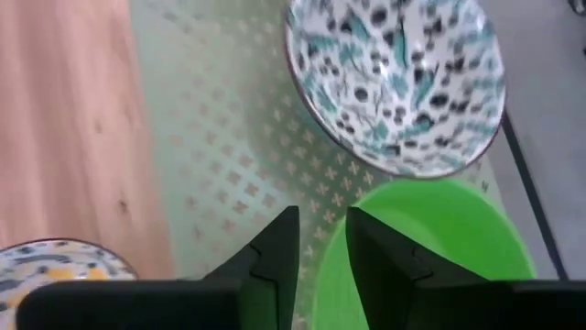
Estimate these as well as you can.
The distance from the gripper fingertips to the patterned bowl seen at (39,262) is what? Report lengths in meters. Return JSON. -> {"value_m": 0.224}
